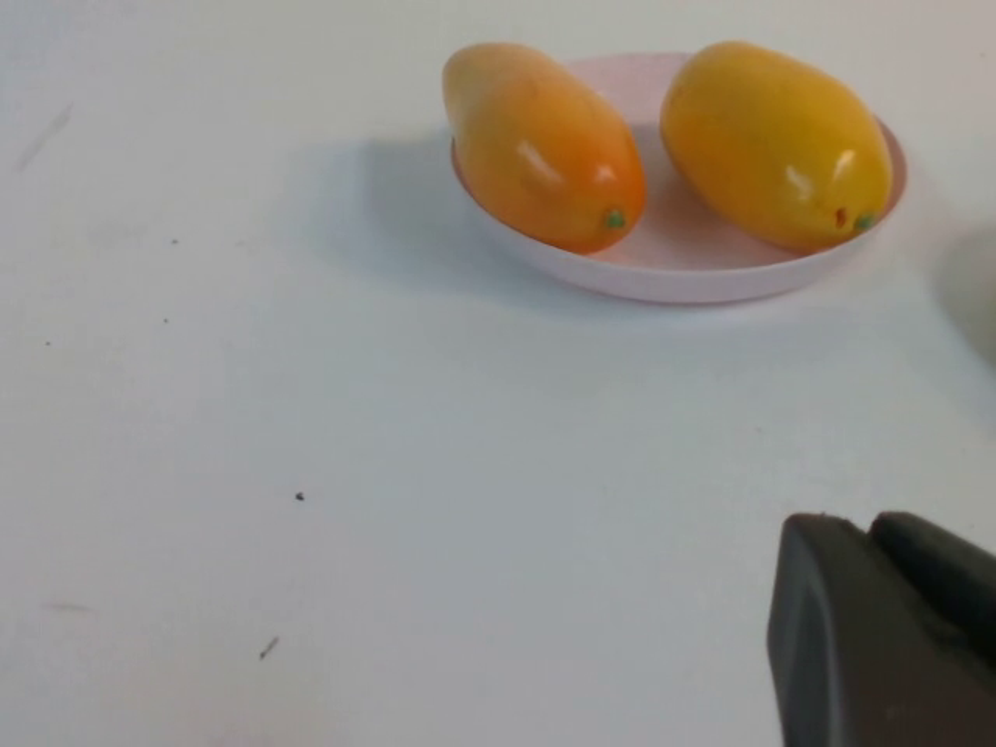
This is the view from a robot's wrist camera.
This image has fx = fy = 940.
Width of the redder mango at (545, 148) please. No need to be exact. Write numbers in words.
Six centimetres
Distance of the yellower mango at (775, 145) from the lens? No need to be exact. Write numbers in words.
Thirty-four centimetres
